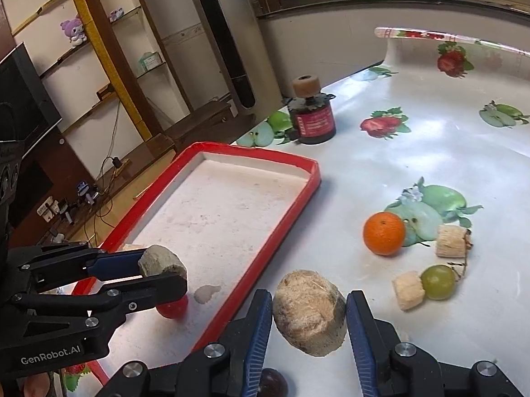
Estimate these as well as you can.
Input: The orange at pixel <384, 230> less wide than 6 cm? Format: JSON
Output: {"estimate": true}
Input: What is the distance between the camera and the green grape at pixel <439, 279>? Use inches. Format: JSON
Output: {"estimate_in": 7.1}
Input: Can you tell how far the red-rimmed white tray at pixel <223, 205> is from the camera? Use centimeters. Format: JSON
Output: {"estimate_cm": 31.1}
